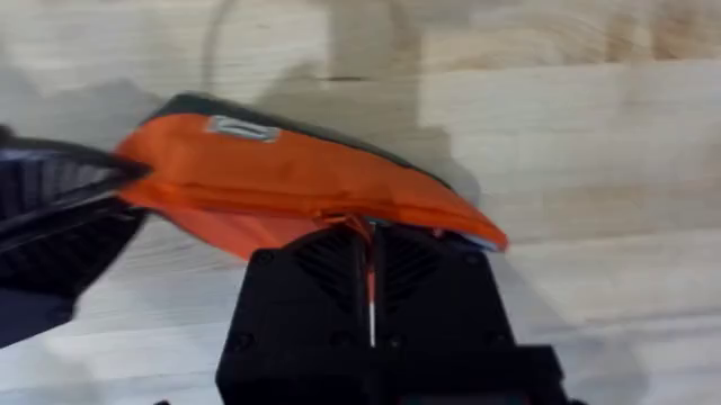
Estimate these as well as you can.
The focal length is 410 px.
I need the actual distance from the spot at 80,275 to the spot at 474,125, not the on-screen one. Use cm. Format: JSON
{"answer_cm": 25}
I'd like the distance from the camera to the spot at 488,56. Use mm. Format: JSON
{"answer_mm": 276}
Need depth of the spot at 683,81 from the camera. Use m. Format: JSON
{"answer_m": 0.29}
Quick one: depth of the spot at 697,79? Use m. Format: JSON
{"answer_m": 0.29}
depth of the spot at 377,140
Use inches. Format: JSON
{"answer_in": 11}
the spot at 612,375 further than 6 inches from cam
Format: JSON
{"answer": true}
